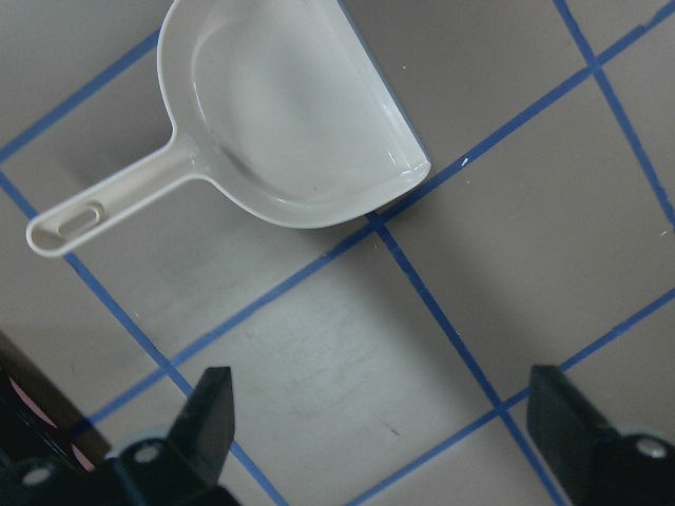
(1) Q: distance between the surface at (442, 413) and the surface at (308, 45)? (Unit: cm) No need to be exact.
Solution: They're about 37 cm apart.
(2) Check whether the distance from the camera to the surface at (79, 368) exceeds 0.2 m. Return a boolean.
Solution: true
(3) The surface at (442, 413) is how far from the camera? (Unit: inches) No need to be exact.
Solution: 20 in or so.
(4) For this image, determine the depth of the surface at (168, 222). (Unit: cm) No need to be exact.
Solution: Looks like 44 cm.
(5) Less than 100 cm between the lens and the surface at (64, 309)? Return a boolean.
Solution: true
